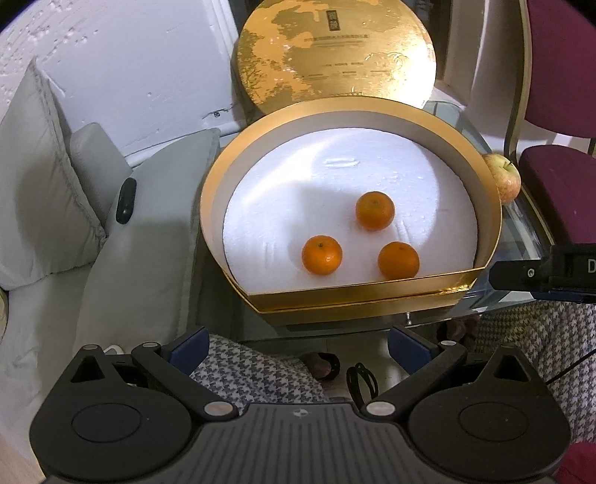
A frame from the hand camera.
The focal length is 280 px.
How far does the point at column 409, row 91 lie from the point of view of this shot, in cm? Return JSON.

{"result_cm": 40.3}

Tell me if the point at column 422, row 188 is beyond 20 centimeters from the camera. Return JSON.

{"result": true}

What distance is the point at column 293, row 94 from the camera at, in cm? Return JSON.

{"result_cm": 42.5}

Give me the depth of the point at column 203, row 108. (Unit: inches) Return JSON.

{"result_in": 20.1}

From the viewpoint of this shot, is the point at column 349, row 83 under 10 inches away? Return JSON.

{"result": false}

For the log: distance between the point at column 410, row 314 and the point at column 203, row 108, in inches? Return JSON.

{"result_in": 22.1}

